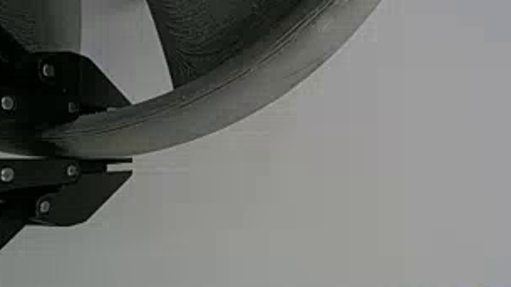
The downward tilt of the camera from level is 83 degrees.
